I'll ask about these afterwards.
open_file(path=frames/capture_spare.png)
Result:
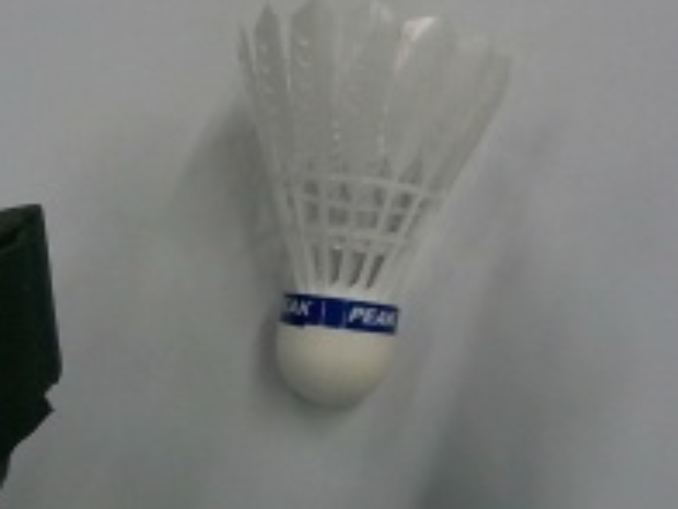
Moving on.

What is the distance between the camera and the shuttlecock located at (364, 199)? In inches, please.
~6.1 in

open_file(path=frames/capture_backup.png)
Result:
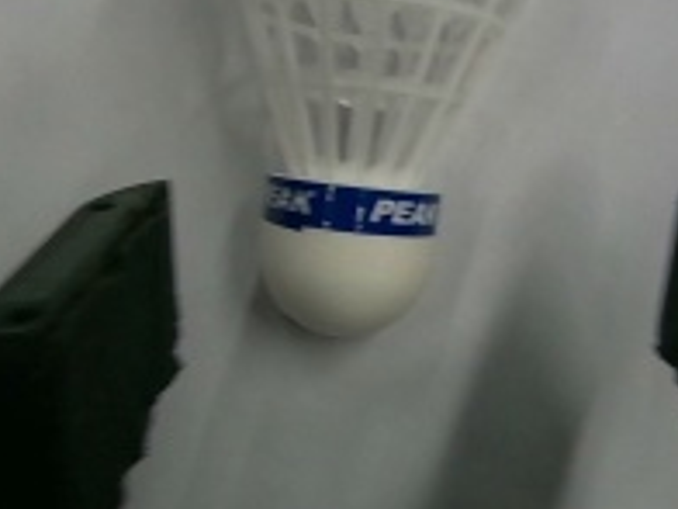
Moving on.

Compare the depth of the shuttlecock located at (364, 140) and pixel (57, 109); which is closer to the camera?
the shuttlecock located at (364, 140)

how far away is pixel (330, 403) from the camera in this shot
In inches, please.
~4.8 in

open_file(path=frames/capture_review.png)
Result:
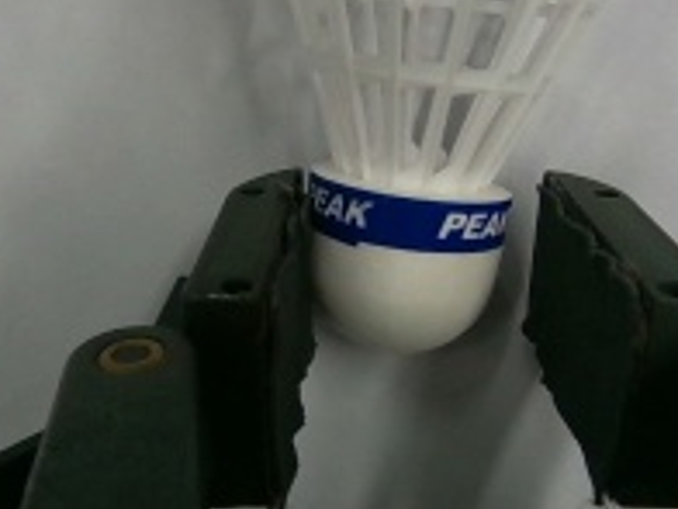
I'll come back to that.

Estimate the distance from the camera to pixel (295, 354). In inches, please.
~3.2 in

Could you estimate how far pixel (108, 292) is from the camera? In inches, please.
~4.4 in

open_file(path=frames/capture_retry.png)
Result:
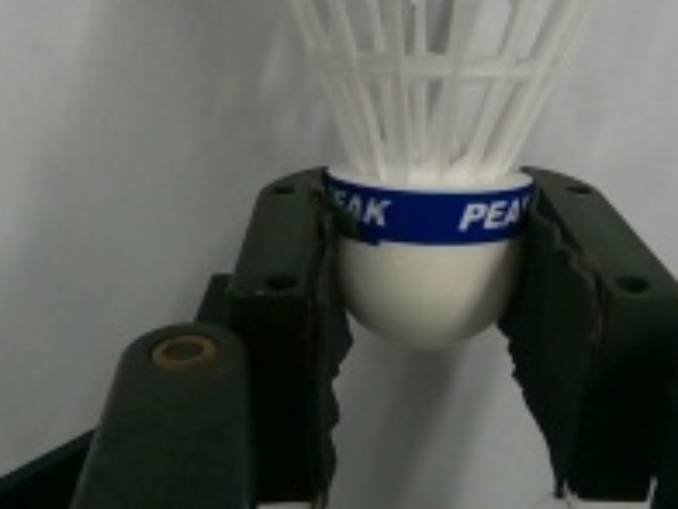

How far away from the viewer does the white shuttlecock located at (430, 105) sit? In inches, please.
~3.4 in

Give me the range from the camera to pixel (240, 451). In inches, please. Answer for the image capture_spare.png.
~6.8 in

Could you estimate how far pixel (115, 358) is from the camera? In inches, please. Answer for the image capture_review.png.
~2.7 in

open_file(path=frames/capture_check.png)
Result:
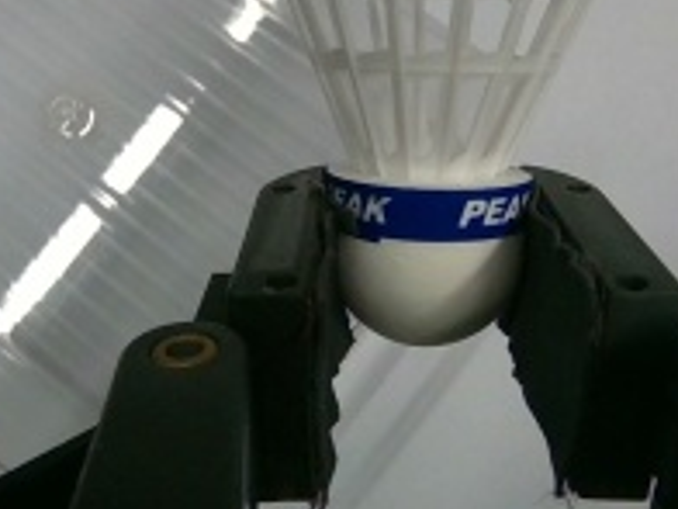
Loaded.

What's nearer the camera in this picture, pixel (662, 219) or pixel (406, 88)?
pixel (406, 88)

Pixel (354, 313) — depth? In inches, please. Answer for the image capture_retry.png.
~4.0 in

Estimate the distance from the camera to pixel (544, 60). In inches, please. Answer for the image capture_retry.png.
~3.4 in

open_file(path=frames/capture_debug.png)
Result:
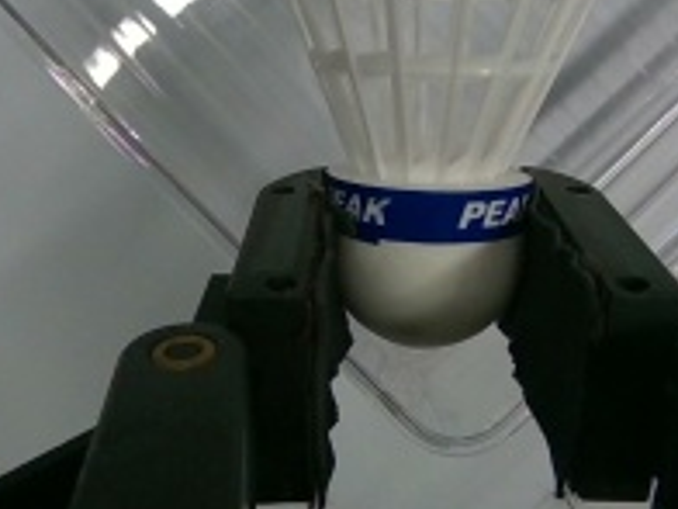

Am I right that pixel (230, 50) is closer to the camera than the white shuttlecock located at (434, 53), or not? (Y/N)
N

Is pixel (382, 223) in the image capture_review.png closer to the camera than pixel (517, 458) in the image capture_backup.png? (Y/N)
Y

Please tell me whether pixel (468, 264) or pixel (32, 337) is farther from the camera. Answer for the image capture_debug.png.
pixel (32, 337)

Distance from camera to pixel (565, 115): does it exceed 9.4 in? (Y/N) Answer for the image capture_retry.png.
N

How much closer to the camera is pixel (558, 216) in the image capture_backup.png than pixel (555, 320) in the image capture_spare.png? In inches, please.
2.1 in

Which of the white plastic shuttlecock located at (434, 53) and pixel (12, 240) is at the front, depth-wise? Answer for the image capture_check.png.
the white plastic shuttlecock located at (434, 53)

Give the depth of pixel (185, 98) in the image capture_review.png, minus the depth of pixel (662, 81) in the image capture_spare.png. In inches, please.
-3.6 in

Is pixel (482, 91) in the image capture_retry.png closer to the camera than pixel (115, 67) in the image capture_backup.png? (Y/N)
Y

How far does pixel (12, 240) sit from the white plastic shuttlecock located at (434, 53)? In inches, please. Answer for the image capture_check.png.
~8.7 in

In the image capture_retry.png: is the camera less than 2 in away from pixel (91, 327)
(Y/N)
N

